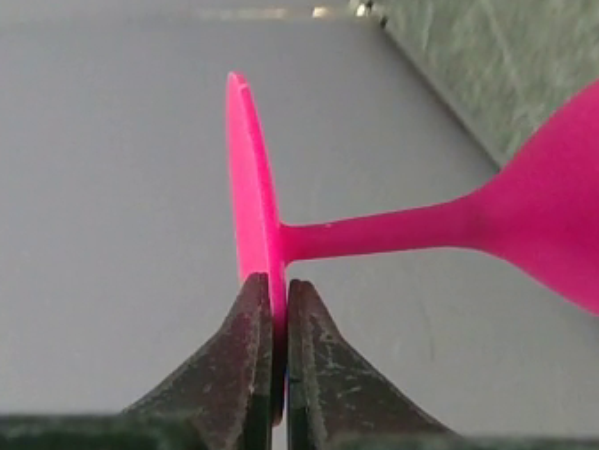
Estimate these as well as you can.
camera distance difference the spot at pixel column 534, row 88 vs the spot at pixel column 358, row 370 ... 445 mm.
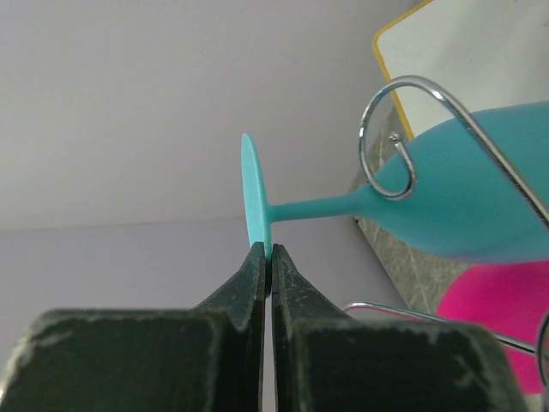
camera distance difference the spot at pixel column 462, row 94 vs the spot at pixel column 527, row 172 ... 228 mm.
